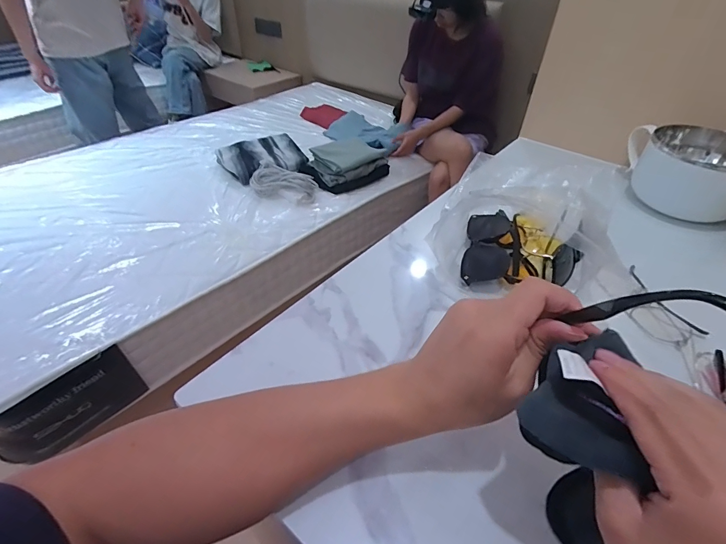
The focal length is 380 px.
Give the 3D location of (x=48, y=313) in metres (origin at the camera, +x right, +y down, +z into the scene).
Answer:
(-0.802, 0.106, 0.958)

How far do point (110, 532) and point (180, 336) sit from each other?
91.2 cm

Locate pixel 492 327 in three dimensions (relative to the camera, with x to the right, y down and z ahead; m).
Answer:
(0.079, 0.034, 0.229)

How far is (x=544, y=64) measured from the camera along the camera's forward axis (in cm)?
69.5

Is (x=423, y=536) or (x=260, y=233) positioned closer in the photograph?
(x=423, y=536)

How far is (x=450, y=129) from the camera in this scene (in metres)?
1.664

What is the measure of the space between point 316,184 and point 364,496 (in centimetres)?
121.5

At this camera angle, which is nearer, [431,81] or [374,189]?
[374,189]

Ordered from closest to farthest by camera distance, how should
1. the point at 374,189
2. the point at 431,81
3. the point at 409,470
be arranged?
the point at 409,470, the point at 374,189, the point at 431,81

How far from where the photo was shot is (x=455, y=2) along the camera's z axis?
4.472ft

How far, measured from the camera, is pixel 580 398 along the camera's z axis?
0.212 meters

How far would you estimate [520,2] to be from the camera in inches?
61.92

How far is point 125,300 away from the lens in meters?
0.986

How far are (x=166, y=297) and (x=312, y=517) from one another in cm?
90.5

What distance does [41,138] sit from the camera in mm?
2091

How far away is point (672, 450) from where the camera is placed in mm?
174

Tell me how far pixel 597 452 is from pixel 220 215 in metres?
1.265

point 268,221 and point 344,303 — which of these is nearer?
point 344,303

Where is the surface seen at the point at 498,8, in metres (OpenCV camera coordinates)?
(0.568, -1.105, 1.571)

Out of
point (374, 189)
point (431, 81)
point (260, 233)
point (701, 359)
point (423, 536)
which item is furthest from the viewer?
point (431, 81)

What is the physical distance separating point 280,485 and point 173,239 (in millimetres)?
1085

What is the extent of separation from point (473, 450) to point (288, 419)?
154mm

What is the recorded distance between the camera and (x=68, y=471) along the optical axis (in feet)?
0.764
